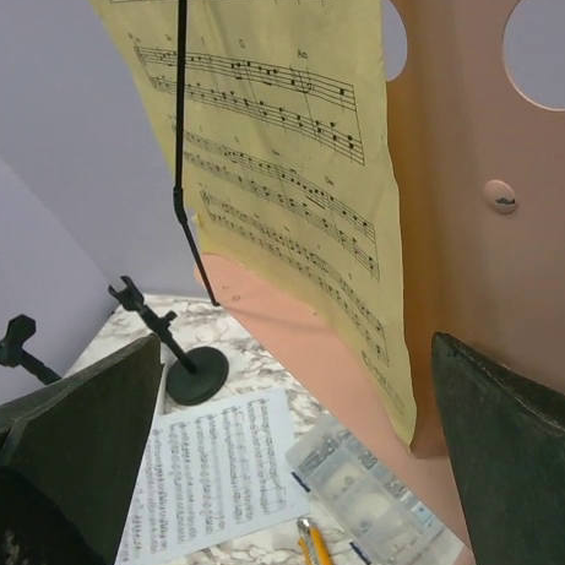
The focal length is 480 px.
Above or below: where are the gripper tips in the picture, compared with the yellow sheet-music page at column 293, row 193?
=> below
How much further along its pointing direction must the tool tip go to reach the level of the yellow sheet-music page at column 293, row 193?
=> ~2.7 in
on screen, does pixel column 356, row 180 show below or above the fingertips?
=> above
